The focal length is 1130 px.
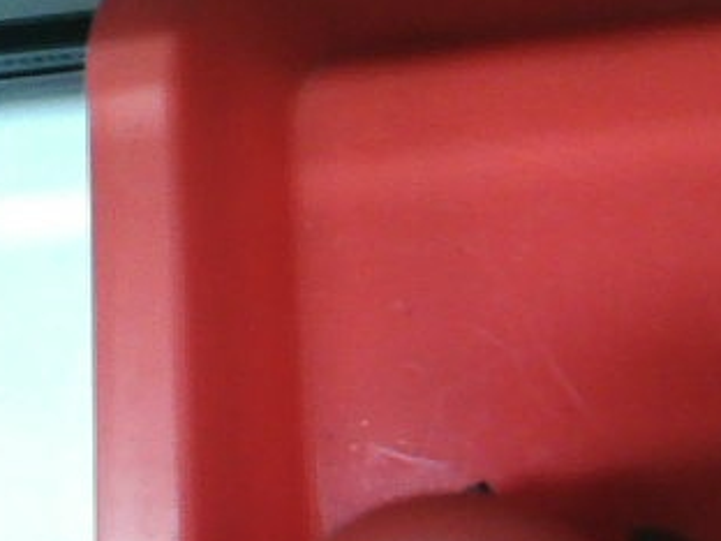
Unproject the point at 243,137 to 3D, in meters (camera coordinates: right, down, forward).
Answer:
(-0.018, -0.021, 0.180)

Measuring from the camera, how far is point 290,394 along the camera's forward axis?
17.9 centimetres

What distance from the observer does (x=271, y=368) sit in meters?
0.177

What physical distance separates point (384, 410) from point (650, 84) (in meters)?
0.069

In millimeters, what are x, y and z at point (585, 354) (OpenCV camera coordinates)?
(36, 13, 180)

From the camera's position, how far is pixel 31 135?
0.202 meters

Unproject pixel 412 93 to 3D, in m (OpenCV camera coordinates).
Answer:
(0.009, -0.029, 0.190)

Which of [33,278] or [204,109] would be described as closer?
[204,109]

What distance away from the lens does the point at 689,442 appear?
17.3 centimetres

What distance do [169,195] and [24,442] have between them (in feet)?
0.178

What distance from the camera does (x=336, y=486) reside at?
7.00 inches

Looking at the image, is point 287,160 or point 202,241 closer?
point 202,241

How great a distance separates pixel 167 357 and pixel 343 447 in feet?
0.115

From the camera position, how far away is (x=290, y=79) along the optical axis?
0.623ft

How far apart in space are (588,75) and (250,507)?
0.088 meters

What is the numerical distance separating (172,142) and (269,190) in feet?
0.072

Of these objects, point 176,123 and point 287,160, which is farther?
point 287,160

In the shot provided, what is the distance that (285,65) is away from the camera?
0.187 metres

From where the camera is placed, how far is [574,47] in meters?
0.187

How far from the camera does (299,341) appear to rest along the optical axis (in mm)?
183

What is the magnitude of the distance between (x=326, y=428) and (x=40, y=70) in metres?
0.082
